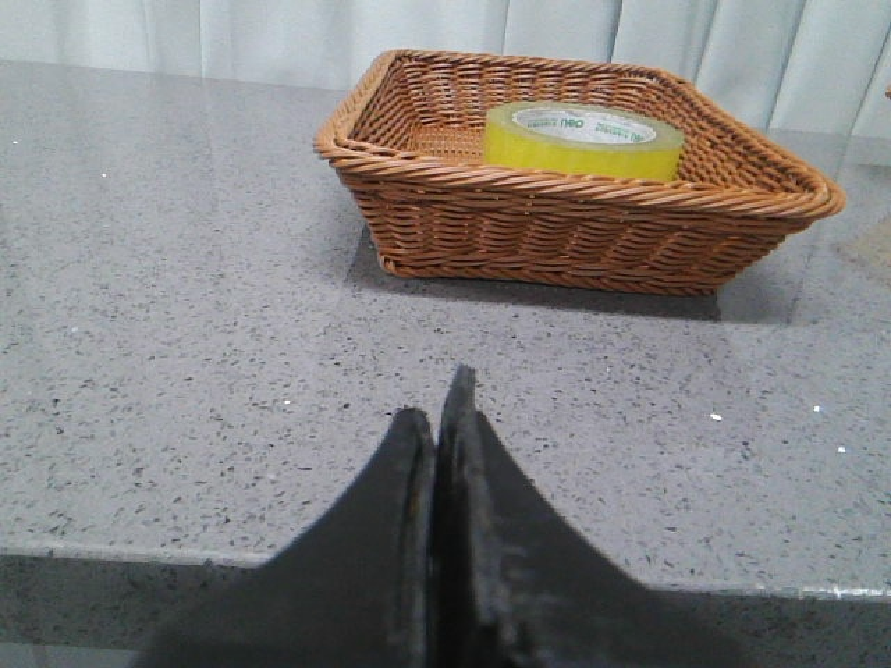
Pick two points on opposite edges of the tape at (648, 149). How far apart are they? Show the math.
Physical size: about 10.3 cm
Opposite edges: (486, 129), (682, 149)
Size in pixels = sqrt((682 - 486)^2 + (149 - 129)^2) = 197 px
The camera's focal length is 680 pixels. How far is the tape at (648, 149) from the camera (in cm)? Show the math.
Distance = focal length * physical size / size in pixels = 680 * 10.3 / 197 = 35.6 cm
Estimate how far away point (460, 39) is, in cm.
71.9
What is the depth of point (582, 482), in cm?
21.8
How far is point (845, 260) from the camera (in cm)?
41.4
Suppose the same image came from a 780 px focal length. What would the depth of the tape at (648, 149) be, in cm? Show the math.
Distance = focal length * physical size / size in pixels = 780 * 10.3 / 197 = 40.8 cm
